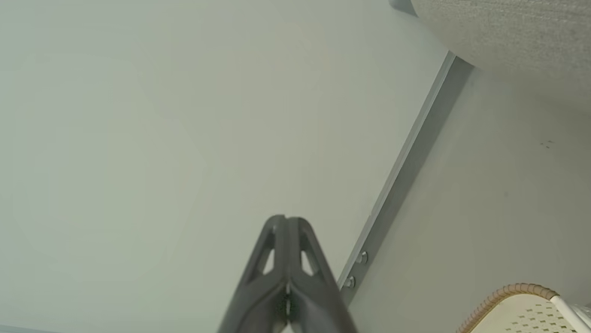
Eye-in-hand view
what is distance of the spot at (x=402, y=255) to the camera Roughly 32.8 in.
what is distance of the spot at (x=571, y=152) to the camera Roughly 20.7 in.
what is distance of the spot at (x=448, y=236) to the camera Roughly 28.1 in.
